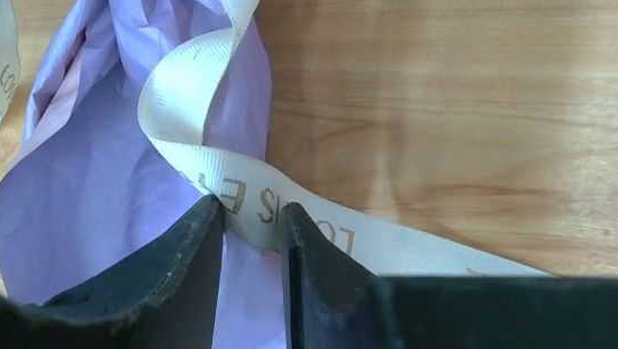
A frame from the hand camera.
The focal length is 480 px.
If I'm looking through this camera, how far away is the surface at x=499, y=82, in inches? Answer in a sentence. The surface at x=499, y=82 appears at a camera distance of 6.8 inches.
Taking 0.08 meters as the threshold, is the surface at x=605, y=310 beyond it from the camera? No
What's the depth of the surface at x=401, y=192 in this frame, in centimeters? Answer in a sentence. The distance between the lens and the surface at x=401, y=192 is 19.4 centimeters.
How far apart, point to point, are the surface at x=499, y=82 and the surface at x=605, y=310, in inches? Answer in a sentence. The segment joining the surface at x=499, y=82 and the surface at x=605, y=310 has a length of 5.9 inches.
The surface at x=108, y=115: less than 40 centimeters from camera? Yes
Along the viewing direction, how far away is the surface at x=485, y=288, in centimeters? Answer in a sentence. From the viewpoint of this photo, the surface at x=485, y=288 is 3.6 centimeters away.
